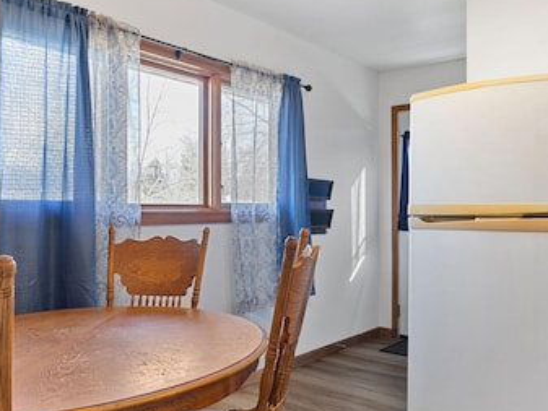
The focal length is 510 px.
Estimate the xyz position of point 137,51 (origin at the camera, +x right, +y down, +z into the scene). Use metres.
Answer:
(-0.70, -0.80, 2.80)

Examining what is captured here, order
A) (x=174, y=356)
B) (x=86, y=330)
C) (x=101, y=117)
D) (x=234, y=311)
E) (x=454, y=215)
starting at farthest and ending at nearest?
(x=234, y=311), (x=101, y=117), (x=454, y=215), (x=86, y=330), (x=174, y=356)

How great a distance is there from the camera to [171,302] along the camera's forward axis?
2348 millimetres

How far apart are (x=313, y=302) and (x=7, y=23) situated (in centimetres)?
267

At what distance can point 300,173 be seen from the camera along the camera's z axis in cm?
364

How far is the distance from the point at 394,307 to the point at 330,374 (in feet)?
4.12

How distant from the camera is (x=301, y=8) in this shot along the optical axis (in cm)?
339

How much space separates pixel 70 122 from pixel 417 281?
1.76 m

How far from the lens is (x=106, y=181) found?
2.61 meters

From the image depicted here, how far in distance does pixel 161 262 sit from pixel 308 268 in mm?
1131

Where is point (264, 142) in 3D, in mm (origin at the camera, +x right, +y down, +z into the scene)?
(-52, -421, 3483)

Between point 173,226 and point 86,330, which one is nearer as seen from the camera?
point 86,330

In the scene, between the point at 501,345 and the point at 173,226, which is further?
the point at 173,226

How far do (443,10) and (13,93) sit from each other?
100 inches

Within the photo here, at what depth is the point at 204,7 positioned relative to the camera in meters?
3.27

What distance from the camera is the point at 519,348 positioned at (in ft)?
6.38

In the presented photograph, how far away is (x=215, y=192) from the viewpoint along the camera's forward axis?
3298 mm

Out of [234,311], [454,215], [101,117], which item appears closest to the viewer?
[454,215]

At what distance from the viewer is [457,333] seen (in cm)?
212

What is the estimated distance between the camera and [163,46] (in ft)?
9.86

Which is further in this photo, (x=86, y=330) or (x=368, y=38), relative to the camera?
(x=368, y=38)

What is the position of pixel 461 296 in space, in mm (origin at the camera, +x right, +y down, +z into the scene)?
(815, 397, 2118)

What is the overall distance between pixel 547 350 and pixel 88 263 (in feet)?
6.64
